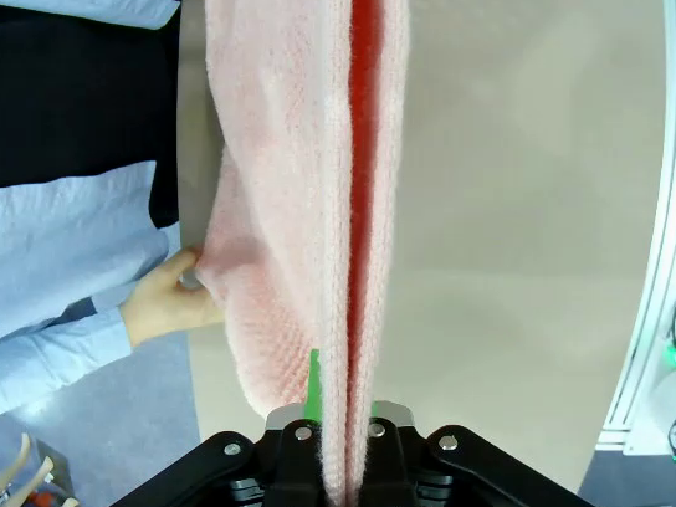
depth reading for the surface at 218,359 (cm): 60.9
straight-line distance the surface at 72,470 to the surface at 136,357 (cm): 117.4
estimated depth of the surface at 72,470 (cm): 213.6
the surface at 27,55 camera depth (cm): 30.9
